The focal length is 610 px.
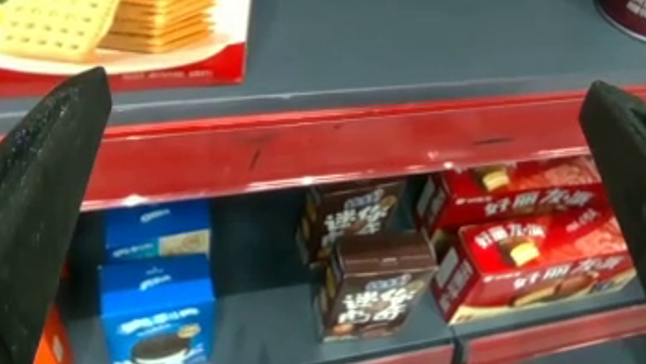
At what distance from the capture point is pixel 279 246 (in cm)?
73.8

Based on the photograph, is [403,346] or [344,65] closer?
[344,65]

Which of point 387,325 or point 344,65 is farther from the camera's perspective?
point 387,325

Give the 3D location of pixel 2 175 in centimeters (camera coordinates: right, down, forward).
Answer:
(-5.0, -0.1, 9.2)

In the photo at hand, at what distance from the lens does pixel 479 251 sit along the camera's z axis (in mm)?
668

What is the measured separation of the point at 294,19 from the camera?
0.358m

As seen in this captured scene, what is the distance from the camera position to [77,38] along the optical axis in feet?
0.916

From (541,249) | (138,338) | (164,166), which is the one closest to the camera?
(164,166)

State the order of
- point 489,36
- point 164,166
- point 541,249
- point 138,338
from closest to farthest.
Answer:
point 164,166 → point 489,36 → point 138,338 → point 541,249

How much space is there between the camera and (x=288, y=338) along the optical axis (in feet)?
2.234

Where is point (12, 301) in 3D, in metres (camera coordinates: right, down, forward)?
(-0.045, 0.017, 0.087)

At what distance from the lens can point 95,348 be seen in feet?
2.073

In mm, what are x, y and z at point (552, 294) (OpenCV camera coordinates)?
(268, 130, 736)

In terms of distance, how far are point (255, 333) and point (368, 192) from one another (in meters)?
0.202

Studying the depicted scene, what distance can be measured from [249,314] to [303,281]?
75 mm

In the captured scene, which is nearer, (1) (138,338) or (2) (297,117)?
(2) (297,117)

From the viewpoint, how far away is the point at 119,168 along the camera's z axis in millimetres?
309

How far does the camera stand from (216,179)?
0.329 meters

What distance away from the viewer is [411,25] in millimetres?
374

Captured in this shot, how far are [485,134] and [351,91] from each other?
9.2cm

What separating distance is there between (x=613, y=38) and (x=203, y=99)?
27.5 centimetres

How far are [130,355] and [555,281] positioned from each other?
46.7 cm

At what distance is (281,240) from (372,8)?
415mm
